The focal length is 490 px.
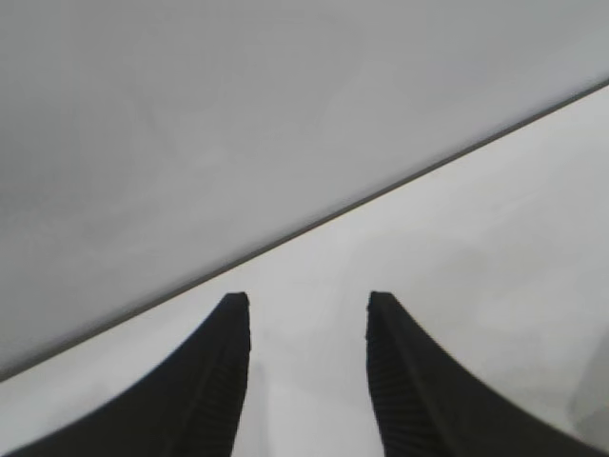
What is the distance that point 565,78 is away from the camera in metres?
0.444

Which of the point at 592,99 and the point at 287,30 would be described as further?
the point at 592,99

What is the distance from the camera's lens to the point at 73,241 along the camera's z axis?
27.4cm

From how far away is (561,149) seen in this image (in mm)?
433

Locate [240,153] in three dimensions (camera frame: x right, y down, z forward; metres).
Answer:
(-0.039, -0.037, 0.291)

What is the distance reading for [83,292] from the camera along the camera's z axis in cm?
31.4

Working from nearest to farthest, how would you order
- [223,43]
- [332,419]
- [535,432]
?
[535,432]
[223,43]
[332,419]

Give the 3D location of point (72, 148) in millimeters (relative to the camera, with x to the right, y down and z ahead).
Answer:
(-104, -31, 227)

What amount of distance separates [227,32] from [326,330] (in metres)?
0.196

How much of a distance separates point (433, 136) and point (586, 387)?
200 millimetres

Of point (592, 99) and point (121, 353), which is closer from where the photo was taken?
point (121, 353)

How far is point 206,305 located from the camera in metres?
0.337

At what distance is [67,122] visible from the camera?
0.216 meters

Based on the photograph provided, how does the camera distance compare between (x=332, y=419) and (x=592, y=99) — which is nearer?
(x=332, y=419)

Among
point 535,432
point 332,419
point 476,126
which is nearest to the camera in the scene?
point 535,432

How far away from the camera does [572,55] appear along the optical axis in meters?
0.416

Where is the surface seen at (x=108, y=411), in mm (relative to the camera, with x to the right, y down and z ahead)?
(-29, 28, 76)

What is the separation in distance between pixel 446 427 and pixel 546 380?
0.916 feet

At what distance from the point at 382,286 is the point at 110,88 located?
0.221 meters

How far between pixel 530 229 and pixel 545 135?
0.108 metres

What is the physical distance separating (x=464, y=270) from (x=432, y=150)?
10.7 cm

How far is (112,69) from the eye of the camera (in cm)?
20.7

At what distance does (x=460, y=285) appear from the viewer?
0.360 meters
